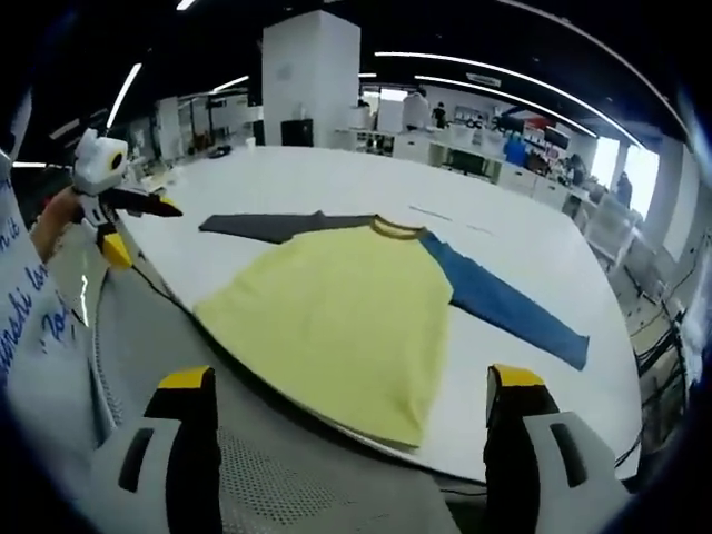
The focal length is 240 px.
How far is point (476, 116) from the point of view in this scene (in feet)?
15.78

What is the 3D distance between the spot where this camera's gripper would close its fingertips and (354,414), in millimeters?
142

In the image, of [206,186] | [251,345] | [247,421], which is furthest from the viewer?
[206,186]

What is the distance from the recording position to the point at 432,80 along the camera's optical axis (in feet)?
15.63

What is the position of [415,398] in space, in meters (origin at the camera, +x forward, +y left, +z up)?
(0.235, -0.074, -0.150)

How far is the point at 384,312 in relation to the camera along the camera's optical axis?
1.131ft

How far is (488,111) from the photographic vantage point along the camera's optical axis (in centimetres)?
456.1

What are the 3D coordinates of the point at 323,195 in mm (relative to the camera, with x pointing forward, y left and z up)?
(701, 87, 227)

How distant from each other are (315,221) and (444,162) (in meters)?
2.98

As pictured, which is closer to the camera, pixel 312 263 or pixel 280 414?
pixel 280 414

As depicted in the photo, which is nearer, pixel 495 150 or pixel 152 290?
pixel 152 290

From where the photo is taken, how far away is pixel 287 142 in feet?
8.63

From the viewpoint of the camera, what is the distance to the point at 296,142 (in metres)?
2.61

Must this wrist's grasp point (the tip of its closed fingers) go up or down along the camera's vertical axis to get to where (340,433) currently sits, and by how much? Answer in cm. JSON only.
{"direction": "down", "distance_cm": 13.0}

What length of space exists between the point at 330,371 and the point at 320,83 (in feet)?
10.36

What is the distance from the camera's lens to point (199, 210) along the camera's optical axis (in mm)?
632

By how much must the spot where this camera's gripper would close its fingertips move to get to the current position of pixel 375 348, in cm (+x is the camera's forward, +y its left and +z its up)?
(16.7, -2.0, -4.9)

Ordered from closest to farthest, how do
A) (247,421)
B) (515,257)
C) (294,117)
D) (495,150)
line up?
1. (247,421)
2. (515,257)
3. (495,150)
4. (294,117)

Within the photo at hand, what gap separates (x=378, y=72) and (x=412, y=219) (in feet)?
22.54

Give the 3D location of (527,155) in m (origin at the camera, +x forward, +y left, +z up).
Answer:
(1.690, -1.801, 1.158)

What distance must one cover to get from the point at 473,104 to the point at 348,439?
7321mm

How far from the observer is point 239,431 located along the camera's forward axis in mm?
201

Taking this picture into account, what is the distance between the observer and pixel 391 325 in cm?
32.5

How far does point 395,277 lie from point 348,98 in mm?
3390

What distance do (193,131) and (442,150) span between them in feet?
18.99

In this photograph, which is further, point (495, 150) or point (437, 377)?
point (495, 150)

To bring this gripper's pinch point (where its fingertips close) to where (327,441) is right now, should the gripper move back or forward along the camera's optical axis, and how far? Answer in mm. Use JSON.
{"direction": "forward", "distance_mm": 82}
